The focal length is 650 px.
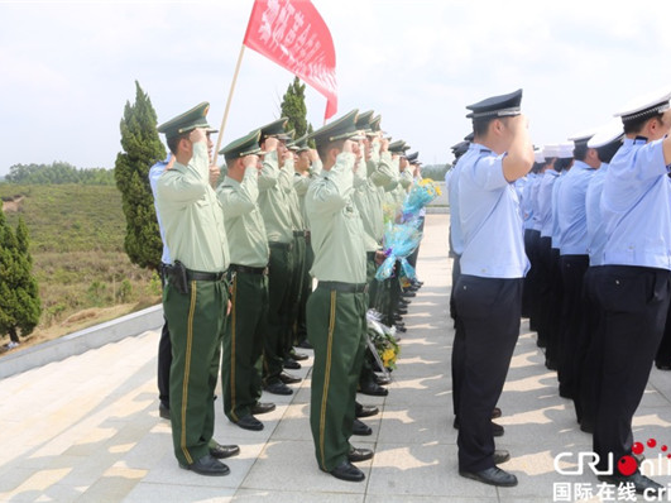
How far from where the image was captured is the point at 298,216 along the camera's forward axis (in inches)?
243

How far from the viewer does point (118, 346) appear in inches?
341

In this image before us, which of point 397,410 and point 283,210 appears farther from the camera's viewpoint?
point 283,210

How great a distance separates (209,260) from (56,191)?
38.5 m

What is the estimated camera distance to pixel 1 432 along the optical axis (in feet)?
18.9

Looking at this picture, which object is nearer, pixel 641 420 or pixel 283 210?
pixel 641 420

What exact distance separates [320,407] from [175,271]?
111 cm

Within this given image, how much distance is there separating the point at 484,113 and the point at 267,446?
7.84 feet

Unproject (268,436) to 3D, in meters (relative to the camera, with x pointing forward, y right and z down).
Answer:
(4.24, -0.44, 1.21)

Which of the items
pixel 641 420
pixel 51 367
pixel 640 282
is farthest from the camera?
pixel 51 367

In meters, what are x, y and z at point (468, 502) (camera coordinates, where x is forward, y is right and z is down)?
(3.21, 0.66, 1.24)

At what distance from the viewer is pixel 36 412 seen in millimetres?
6305

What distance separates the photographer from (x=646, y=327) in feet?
10.4

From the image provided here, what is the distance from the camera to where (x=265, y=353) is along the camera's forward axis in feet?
17.2

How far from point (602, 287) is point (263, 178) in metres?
2.78

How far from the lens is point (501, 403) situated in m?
4.74

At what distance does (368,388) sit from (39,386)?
4132 mm

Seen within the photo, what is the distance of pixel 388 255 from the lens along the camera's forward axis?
5300 millimetres

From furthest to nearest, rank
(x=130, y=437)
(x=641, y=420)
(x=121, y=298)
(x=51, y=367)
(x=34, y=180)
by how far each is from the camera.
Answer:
(x=34, y=180), (x=121, y=298), (x=51, y=367), (x=130, y=437), (x=641, y=420)

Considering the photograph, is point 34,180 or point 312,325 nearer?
point 312,325

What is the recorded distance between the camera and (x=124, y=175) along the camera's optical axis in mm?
12543

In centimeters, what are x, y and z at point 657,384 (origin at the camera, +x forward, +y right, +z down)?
(502, 250, 103)

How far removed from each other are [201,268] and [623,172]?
226 cm
